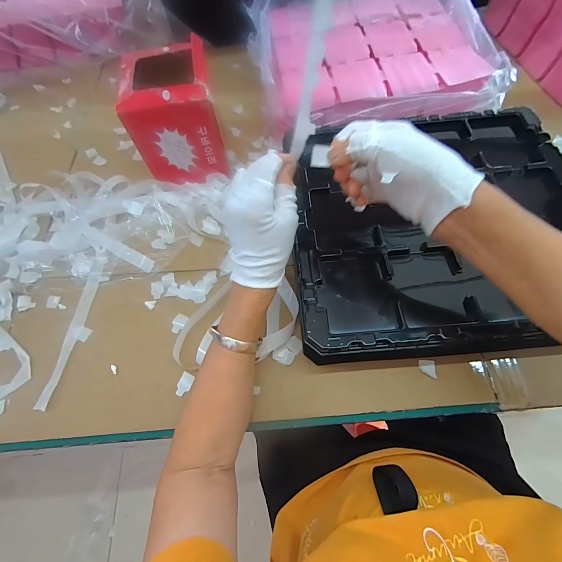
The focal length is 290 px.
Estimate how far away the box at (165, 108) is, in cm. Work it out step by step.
Opposite edges: (151, 49), (180, 184)
Real span ≈ 22.3 cm
Apparent span = √((180 − 151)² + (184 − 49)²) = 138 px
Depth = focal length × real span ÷ apparent span = 290 × 22.3 ÷ 138 = 46.9 cm
